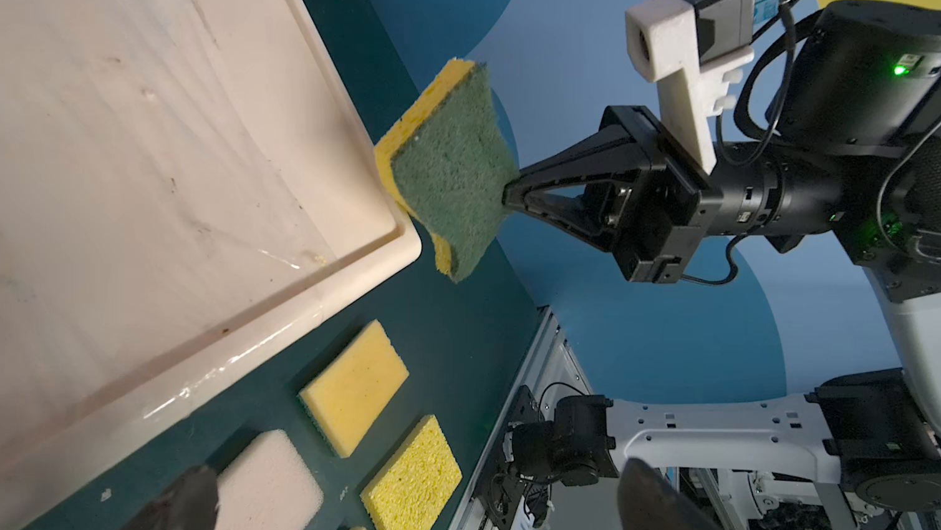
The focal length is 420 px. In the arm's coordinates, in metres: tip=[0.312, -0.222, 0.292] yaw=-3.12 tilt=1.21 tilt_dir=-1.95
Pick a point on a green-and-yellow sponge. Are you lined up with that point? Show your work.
Green-and-yellow sponge: pixel (446, 175)
Where the gripper would land if it went straight down: (98, 496)
Offset right in the picture ≈ 0.055 m
Offset up in the picture ≈ 0.128 m
Picture right, in the arm's axes = (cos(yaw), sin(yaw)) = (cos(-3.12), sin(-3.12)) = (-1.000, -0.022)
Picture up, in the arm's axes = (-sin(yaw), cos(yaw)) = (0.022, -1.000)
Move = offset right * picture right + offset up * picture up = 0.055 * (-1.000, -0.022) + 0.128 * (0.022, -1.000) = (-0.052, -0.129) m
New position = tip + move = (0.312, -0.222) + (-0.052, -0.129) = (0.260, -0.351) m
Length of the move = sqrt((-0.052)^2 + (-0.129)^2) = 0.139 m
Lined up (within 0.02 m)? 0.139 >= 0.02, so no
